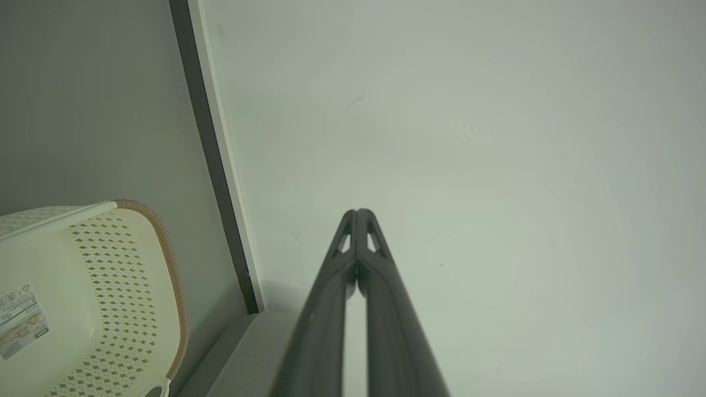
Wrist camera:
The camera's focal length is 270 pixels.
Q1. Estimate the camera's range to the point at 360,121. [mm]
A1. About 515 mm from the camera.

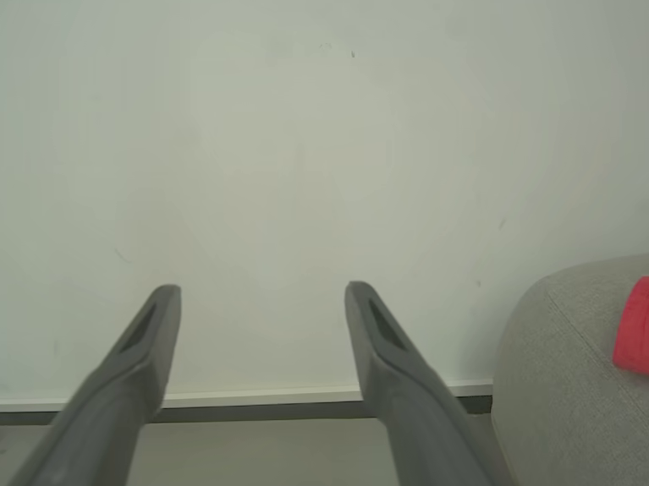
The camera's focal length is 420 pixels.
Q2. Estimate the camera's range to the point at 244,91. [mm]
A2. About 543 mm from the camera.

